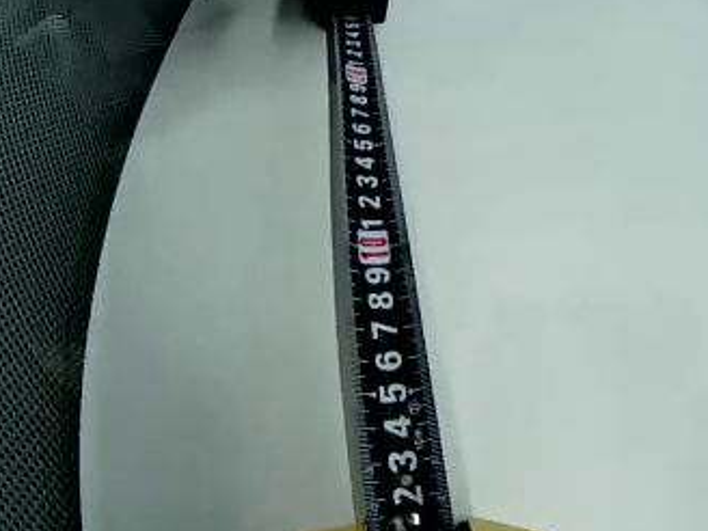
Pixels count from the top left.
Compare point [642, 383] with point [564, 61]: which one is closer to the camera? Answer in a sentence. Weighing point [642, 383] against point [564, 61] for camera distance, the nearer is point [642, 383].
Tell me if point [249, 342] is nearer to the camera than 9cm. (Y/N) N
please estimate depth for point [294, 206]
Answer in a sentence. From the viewpoint of this photo, point [294, 206] is 18.2cm away.
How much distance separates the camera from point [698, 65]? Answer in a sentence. Point [698, 65] lies at roughly 20.6cm from the camera.
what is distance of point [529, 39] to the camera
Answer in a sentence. The scene depth at point [529, 39] is 22.2cm.
